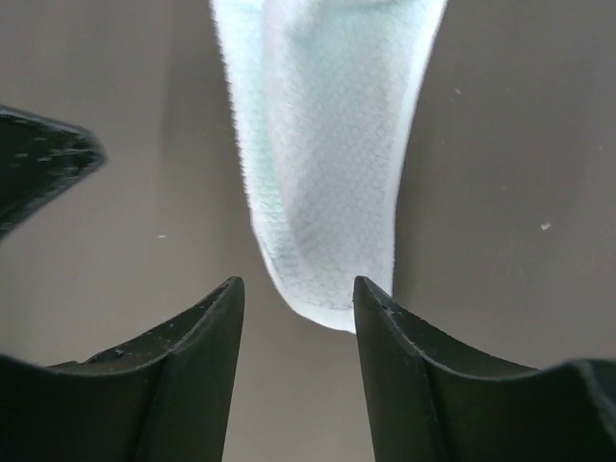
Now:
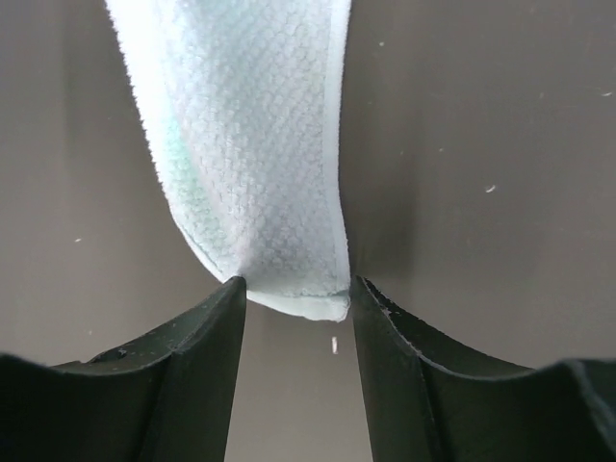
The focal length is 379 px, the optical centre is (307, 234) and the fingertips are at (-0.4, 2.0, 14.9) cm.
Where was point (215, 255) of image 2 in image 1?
[280, 263]
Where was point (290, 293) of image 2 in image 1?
[339, 306]
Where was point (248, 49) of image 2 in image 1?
[336, 88]
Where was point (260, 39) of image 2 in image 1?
[346, 80]
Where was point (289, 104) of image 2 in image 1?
[363, 136]
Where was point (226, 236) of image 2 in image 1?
[294, 248]
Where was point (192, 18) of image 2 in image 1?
[299, 63]
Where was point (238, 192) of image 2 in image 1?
[311, 210]
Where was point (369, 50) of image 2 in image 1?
[445, 96]
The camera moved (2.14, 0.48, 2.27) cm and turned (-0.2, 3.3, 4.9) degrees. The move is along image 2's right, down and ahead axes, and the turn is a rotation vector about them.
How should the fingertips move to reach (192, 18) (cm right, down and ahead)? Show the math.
In image 1: (299, 63)
Lens distortion: small
Corrected for the turn = (299, 63) rotated by (0.2, -3.3, -4.9) degrees = (262, 63)
Disparity in x = 262 - 192 = 70 px
Pixels from centre = 262 - 307 = -45 px
Depth = (focal length × move right - pixels from centre × move ahead) / disparity = (379 × 2.14 - (-45) × 2.27) / 70 = (811.06 - (-102.15)) / 70 = 913.21 / 70 = 13.0 cm
Right of the camera = (x - centre x) × depth / focal length = (192 - 307) × 13.0 / 379 = -3.9 cm
Down from the camera = (y - centre y) × depth / focal length = (18 - 234) × 13.0 / 379 = -7.4 cm
From the fingertips = (right, down, depth) - fingertips = (-3.9, -7.4, 13.0) - (-0.4, 2.0, 14.9) = (-3.5, -9.4, -1.9) cm
Between the fingers? no
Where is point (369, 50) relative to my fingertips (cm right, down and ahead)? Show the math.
In image 1: (445, 96)
Lens distortion: small
Corrected for the turn = (445, 96) rotated by (0.2, -3.3, -4.9) degrees = (409, 87)
Disparity in x = 409 - 369 = 40 px
Pixels from centre = 409 - 307 = 102 px
Depth = (focal length × move right - pixels from centre × move ahead) / disparity = (379 × 2.14 - 102 × 2.27) / 40 = (811.06 - 231.54) / 40 = 579.52 / 40 = 14.5 cm
Right of the camera = (x - centre x) × depth / focal length = (369 - 307) × 14.5 / 379 = 2.4 cm
Down from the camera = (y - centre y) × depth / focal length = (50 - 234) × 14.5 / 379 = -7.0 cm
From the fingertips = (right, down, depth) - fingertips = (2.4, -7.0, 14.5) - (-0.4, 2.0, 14.9) = (2.8, -9.0, -0.4) cm
Between the fingers? no
